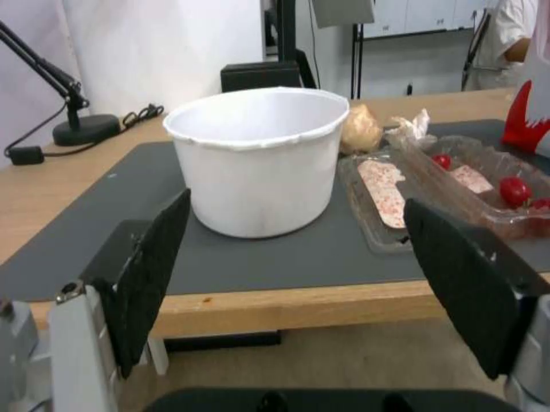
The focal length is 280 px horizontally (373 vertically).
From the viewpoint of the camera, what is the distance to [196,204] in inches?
12.73

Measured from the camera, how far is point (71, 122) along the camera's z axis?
67.3cm

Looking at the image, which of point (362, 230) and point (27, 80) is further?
point (27, 80)

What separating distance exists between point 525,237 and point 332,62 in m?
2.84

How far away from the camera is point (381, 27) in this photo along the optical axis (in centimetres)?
265.4

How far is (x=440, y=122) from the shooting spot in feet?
2.01

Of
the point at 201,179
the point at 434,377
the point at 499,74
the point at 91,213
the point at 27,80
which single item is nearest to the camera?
the point at 201,179

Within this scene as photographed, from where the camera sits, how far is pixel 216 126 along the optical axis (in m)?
0.43

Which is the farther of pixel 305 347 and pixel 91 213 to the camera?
pixel 305 347

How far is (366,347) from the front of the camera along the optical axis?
1148mm

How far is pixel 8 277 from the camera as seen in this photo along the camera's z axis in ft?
0.94

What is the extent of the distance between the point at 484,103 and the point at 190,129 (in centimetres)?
75.1

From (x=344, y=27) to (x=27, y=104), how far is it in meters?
2.66

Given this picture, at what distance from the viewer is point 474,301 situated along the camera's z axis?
0.09 metres

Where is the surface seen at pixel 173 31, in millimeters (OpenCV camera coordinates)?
(-288, -375, 785)

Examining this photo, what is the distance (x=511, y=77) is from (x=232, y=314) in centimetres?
223.2

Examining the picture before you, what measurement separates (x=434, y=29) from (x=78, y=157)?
3119 mm

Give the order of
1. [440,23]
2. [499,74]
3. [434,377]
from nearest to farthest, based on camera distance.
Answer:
[434,377]
[499,74]
[440,23]

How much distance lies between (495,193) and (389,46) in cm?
294.0

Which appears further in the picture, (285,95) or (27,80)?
(27,80)

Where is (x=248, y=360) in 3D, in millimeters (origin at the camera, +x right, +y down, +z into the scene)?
(-108, 475, 1141)

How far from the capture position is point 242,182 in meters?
0.28

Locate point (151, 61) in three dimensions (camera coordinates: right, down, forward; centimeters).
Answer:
(-36.0, -32.0, 80.9)
